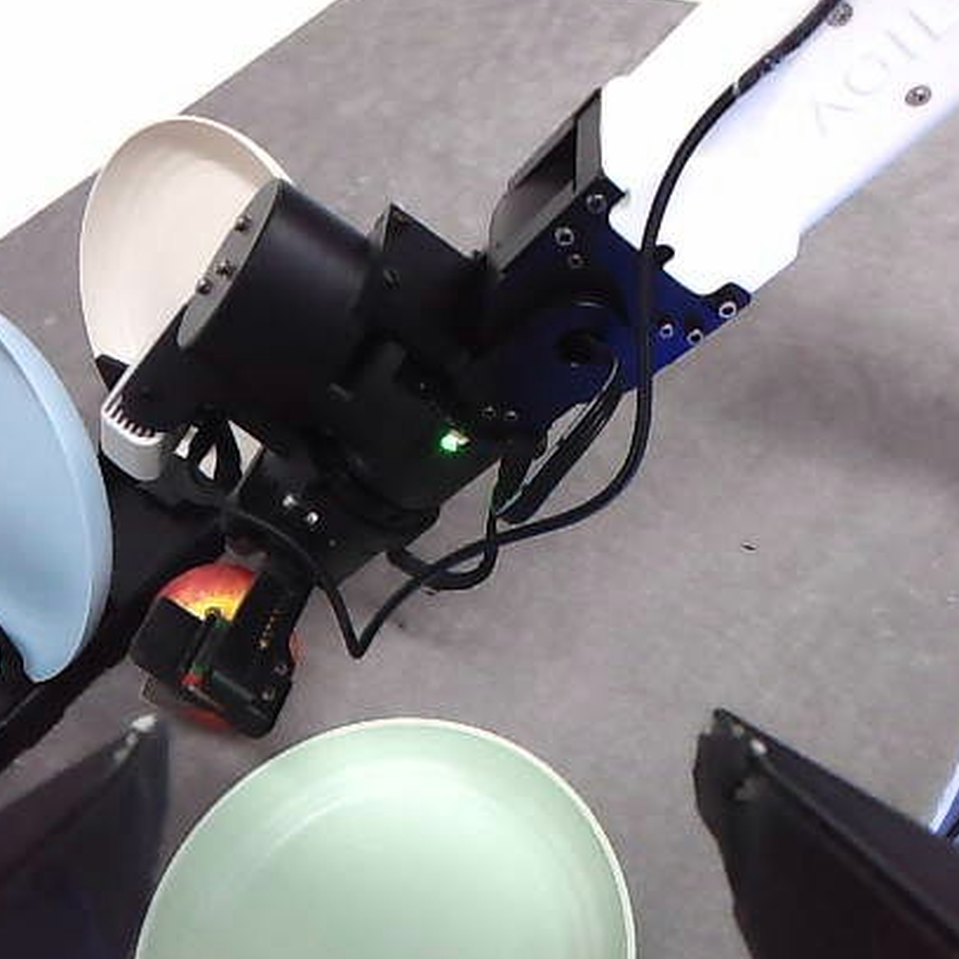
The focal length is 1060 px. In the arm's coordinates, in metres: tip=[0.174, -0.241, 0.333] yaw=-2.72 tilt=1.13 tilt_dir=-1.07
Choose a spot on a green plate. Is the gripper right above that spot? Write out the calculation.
Green plate: pixel (391, 920)
Spot straight below the gripper: below the picture
Offset right in the picture ≈ -0.075 m
Offset up in the picture ≈ 0.124 m
Picture right, in the arm's axes = (cos(yaw), sin(yaw)) = (cos(-2.72), sin(-2.72)) = (-0.912, -0.409)
Picture up, in the arm's axes = (-sin(yaw), cos(yaw)) = (0.409, -0.912)
Move = offset right × picture right + offset up × picture up = -0.075 × (-0.912, -0.409) + 0.124 × (0.409, -0.912) = (0.119, -0.082) m
New position = tip + move = (0.174, -0.241) + (0.119, -0.082) = (0.293, -0.323) m
Distance to move = √(0.119² + (-0.082)²) = 0.145 m
Lined up (within 0.02 m)? 0.145 ≥ 0.02, so no
